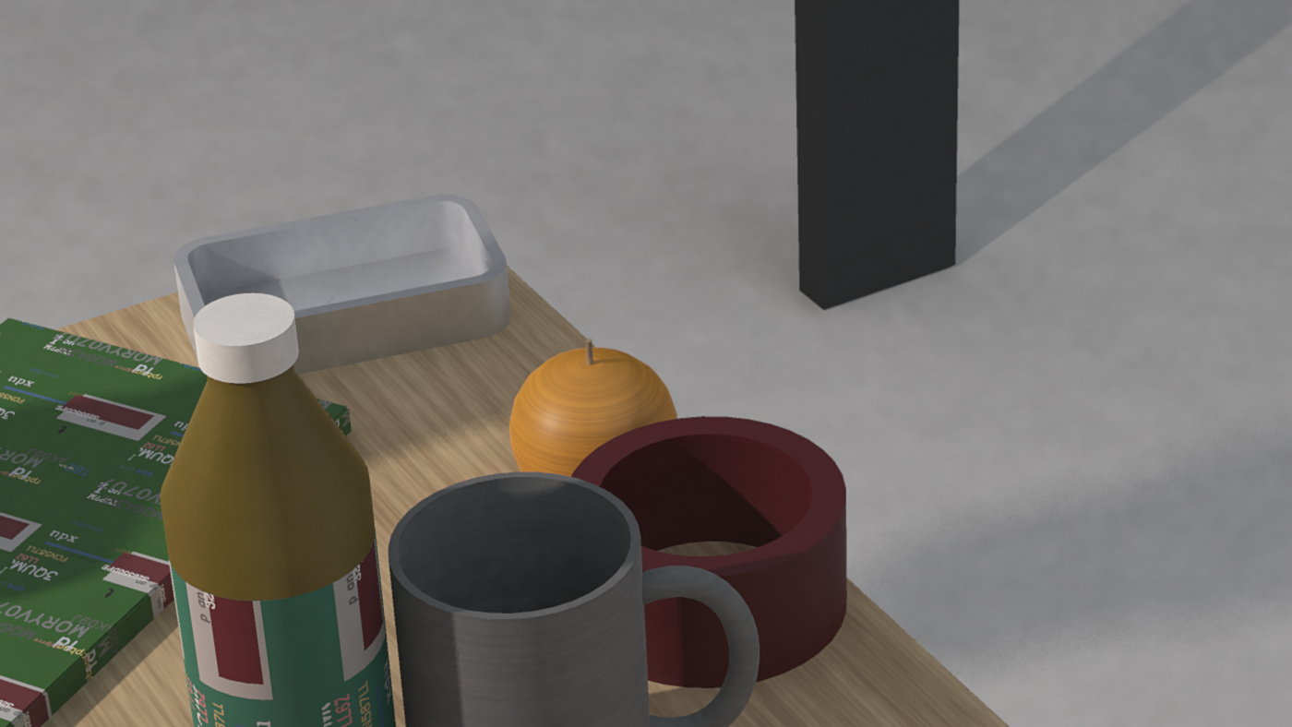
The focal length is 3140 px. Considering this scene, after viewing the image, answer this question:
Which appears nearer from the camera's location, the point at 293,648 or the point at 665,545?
the point at 293,648

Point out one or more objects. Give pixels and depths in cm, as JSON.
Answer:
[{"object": "bottle", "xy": [272, 540], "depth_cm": 93.8}, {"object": "mug", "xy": [549, 650], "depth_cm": 97.0}]

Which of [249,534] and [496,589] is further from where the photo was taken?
[496,589]

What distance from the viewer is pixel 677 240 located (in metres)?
2.955

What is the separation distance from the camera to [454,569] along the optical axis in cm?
103.7

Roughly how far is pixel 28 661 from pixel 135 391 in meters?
0.174

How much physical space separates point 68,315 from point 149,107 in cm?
40.8

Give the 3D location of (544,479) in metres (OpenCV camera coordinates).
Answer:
(-0.033, 0.038, 1.026)

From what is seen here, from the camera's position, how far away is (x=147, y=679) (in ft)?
3.647

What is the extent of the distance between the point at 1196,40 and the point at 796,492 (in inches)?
87.54

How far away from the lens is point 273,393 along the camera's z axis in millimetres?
935

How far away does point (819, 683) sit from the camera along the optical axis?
1.094 meters

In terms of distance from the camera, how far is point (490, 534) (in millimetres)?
1037

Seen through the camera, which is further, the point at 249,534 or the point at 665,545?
the point at 665,545

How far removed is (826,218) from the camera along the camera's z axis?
2.783 metres

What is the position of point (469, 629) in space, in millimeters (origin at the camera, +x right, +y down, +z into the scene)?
(-54, 82, 966)

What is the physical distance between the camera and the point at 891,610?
2454mm

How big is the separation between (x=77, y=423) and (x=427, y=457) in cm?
13.9
